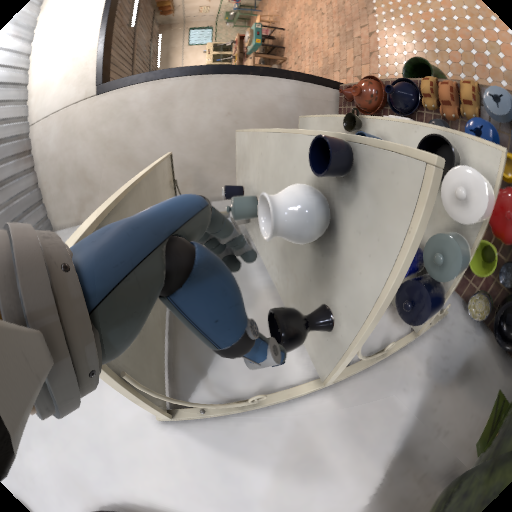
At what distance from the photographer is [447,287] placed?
0.407 m

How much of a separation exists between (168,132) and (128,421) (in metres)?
1.540

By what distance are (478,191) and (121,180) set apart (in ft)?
5.952

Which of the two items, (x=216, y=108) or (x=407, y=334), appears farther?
(x=216, y=108)

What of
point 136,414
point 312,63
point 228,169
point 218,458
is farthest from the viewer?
point 312,63

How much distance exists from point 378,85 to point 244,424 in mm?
1702

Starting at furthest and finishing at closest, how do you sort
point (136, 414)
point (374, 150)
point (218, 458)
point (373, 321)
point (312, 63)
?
point (312, 63) > point (136, 414) > point (218, 458) > point (373, 321) > point (374, 150)

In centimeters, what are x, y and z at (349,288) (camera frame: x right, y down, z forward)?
(15.6, 5.4, 31.7)

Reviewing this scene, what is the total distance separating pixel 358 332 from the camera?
0.298 meters

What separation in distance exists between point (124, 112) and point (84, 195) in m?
0.710

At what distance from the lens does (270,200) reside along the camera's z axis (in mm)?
315

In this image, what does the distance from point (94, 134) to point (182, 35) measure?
7384 millimetres

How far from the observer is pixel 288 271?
587 millimetres

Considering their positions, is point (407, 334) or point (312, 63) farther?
point (312, 63)

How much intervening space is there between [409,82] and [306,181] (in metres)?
1.125

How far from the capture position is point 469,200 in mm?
248

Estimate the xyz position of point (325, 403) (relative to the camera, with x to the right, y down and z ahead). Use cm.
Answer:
(17.4, 36.9, 40.1)

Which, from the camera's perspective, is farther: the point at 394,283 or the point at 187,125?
the point at 187,125

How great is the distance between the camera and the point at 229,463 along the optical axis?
11.00 inches

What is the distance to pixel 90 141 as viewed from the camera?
3.207ft

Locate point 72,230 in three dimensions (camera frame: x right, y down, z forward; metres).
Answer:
(-1.489, -0.207, 1.190)

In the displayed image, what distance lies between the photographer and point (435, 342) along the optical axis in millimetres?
494

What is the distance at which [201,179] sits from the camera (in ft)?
4.647
